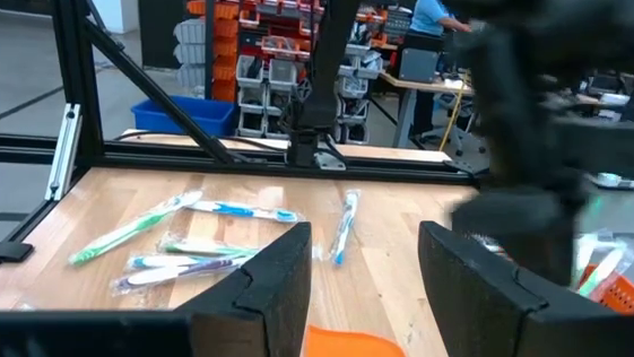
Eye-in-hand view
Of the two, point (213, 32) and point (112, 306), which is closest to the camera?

point (112, 306)

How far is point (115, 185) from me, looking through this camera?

around 0.580 m

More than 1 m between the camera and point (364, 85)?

yes

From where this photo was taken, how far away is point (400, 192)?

around 0.687 m

